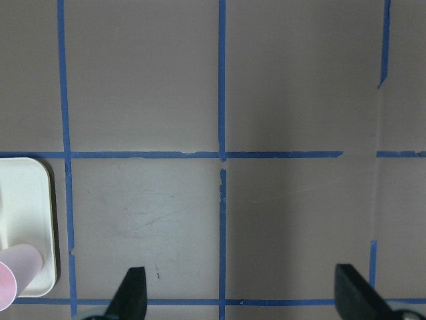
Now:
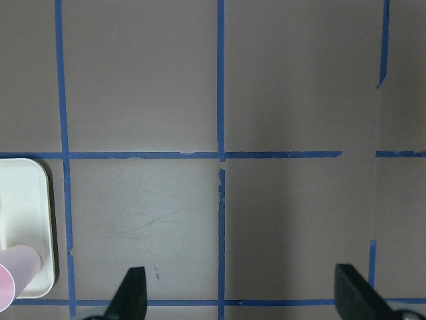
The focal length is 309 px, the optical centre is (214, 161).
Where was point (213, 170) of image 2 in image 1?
[215, 170]
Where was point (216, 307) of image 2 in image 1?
[217, 306]
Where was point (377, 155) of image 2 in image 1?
[377, 155]
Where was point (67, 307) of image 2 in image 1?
[68, 306]
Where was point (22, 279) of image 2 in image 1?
[23, 277]
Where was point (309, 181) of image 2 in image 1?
[309, 180]
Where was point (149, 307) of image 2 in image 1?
[149, 306]
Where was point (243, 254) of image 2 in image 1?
[243, 254]
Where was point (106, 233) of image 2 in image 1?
[107, 232]
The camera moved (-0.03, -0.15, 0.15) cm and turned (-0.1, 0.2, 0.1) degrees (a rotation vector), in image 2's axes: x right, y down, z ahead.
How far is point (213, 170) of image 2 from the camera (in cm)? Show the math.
In image 1: (215, 170)
Lens distortion: small
Without the rotation = (215, 170) rotated by (0.1, -0.2, -0.1) degrees = (214, 169)
Disparity in x = 214 − 213 = 1 px, too small to triangulate
Depth ≈ 47.8 cm
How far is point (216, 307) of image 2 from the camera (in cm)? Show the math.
In image 1: (217, 306)
Lens distortion: small
Without the rotation = (217, 306) rotated by (0.1, -0.2, -0.1) degrees = (216, 305)
Disparity in y = 305 − 307 = -2 px, too small to triangulate
Depth ≈ 49.9 cm
